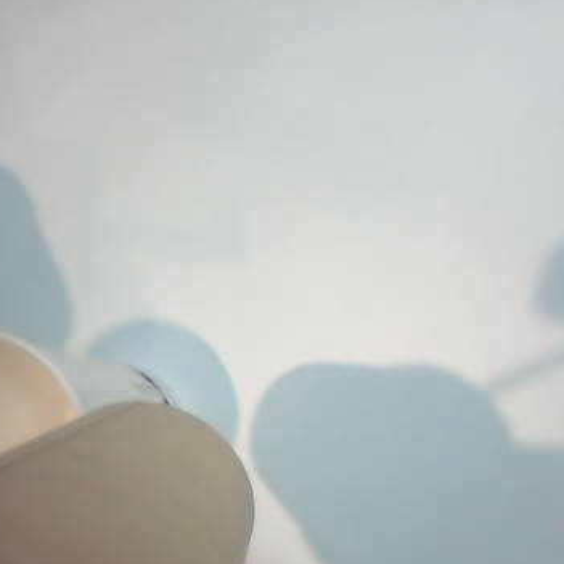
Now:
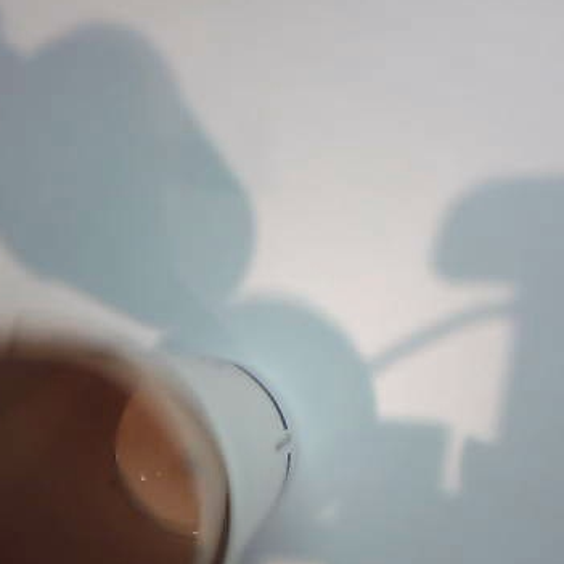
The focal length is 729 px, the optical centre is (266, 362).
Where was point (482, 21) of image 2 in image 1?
[281, 60]
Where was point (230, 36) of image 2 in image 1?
[108, 98]
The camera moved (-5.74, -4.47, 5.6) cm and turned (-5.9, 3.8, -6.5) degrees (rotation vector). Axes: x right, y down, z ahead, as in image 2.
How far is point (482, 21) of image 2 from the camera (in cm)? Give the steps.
Match in image 1: (281, 60)
Lens distortion: small
With the camera's turn undone = (281, 60) rotated by (5.9, -3.8, 6.5) degrees = (272, -31)
Parallax in x = 272 - 482 = -210 px
Pixels from centre = 272 - 266 = 6 px
Depth = (focal length × move right - pixels from centre × move ahead) / parallax = (729 × (-5.74) - 6 × 5.6) / (-210) = (-4184.46 - 33.6) / (-210) = -4218.06 / (-210) = 20.1 cm
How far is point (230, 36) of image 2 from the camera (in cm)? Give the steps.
Match in image 1: (108, 98)
Lens distortion: small
With the camera's turn undone = (108, 98) rotated by (5.9, -3.8, 6.5) degrees = (86, -16)
Parallax in x = 86 - 230 = -144 px
Pixels from centre = 86 - 266 = -180 px
Depth = (focal length × move right - pixels from centre × move ahead) / parallax = (729 × (-5.74) - (-180) × 5.6) / (-144) = (-4184.46 - (-1008)) / (-144) = -3176.46 / (-144) = 22.1 cm
